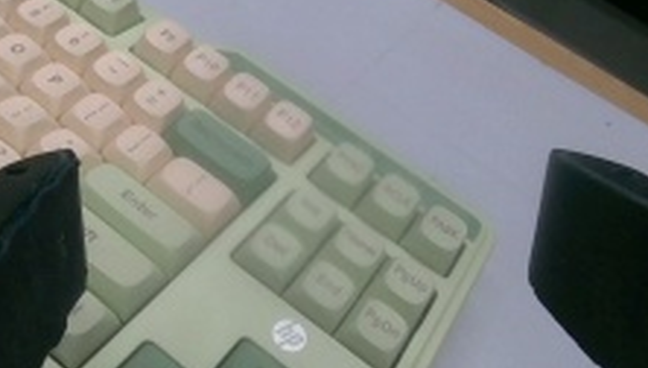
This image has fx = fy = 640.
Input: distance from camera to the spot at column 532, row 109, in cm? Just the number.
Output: 38.4
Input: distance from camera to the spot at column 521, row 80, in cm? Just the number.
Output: 40.4
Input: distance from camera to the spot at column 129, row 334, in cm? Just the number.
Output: 16.4
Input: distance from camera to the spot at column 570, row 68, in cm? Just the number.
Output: 47.2
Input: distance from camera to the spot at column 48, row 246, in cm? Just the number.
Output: 8.2
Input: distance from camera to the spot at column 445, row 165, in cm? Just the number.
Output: 31.4
